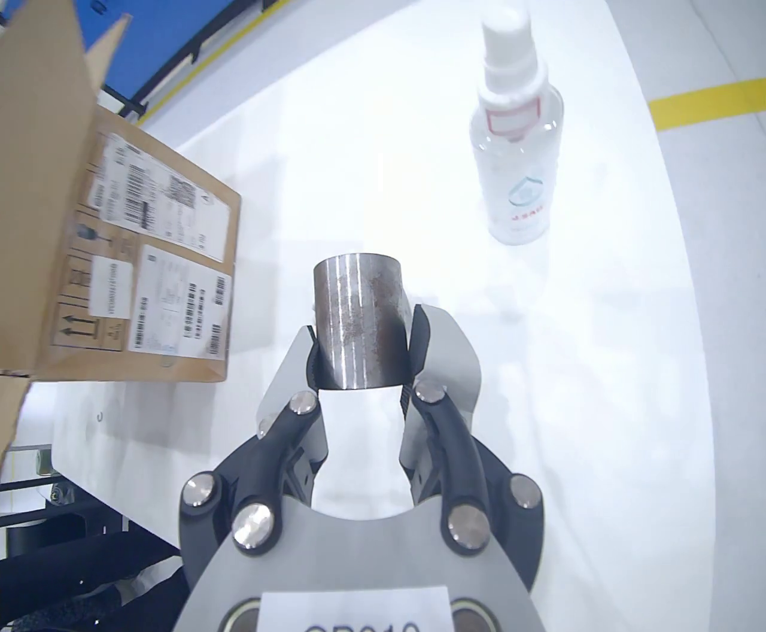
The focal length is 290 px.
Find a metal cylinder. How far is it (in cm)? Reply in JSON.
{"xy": [360, 299], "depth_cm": 10.2}
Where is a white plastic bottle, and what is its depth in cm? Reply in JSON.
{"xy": [517, 119], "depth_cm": 10.9}
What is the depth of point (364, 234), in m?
0.27
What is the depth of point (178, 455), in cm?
34.8
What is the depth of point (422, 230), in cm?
24.0
